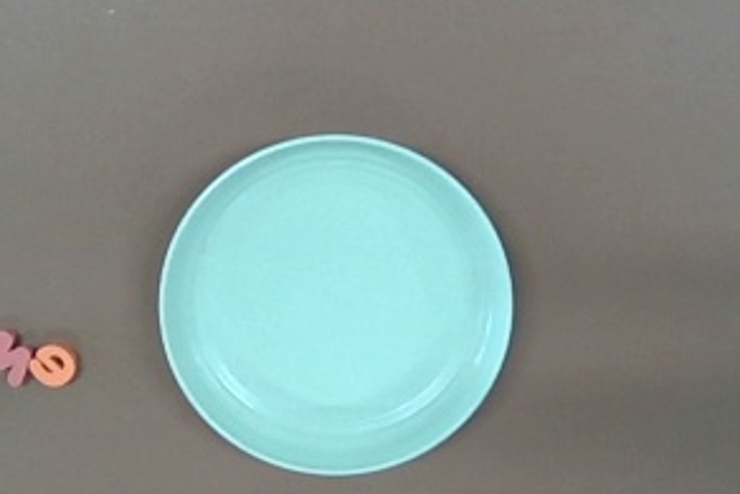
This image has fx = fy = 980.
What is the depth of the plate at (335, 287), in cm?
55.2
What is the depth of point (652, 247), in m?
0.56
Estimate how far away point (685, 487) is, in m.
0.59
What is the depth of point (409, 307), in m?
0.57
